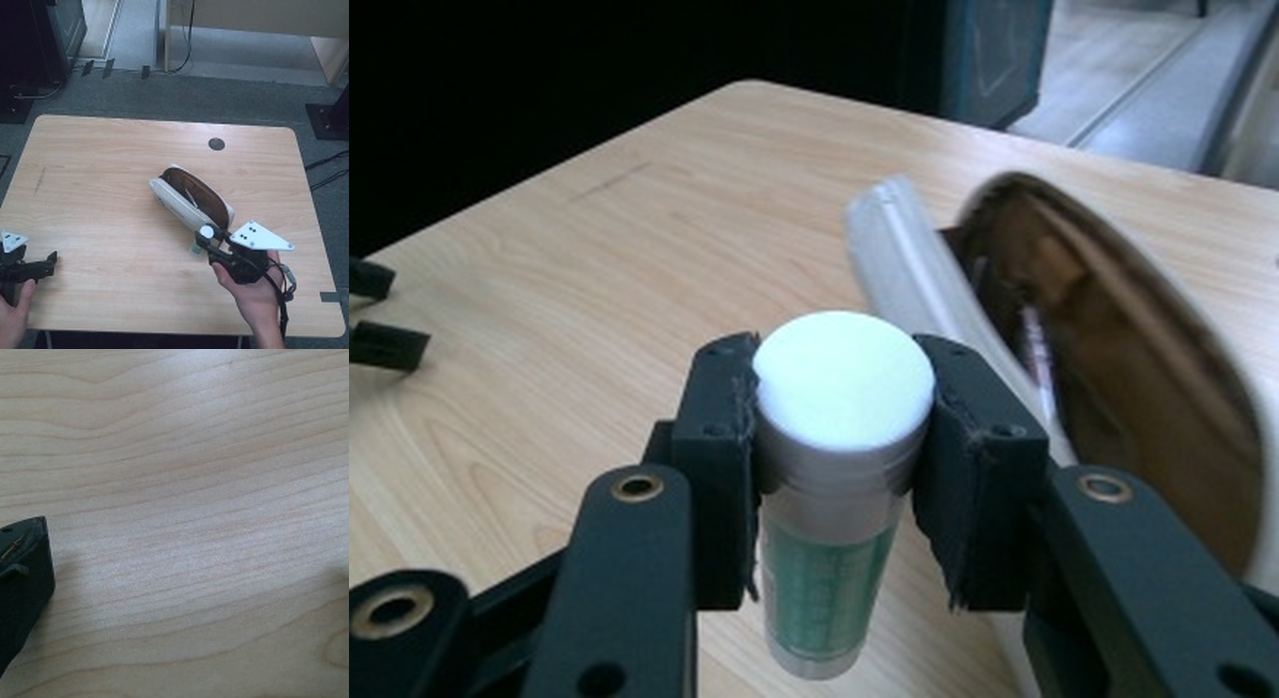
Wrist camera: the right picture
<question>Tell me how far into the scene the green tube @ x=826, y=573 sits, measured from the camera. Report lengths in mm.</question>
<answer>Somewhere near 110 mm.</answer>
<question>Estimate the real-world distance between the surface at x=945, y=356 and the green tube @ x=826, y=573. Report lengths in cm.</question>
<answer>About 4.3 cm apart.</answer>
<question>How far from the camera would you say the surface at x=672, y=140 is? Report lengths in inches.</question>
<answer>Roughly 22.7 in.</answer>
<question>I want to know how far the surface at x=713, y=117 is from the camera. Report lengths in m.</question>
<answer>Depth: 0.613 m.</answer>
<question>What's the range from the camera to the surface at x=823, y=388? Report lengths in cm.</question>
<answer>Its depth is about 9.1 cm.</answer>
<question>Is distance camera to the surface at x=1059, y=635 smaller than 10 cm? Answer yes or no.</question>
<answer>yes</answer>
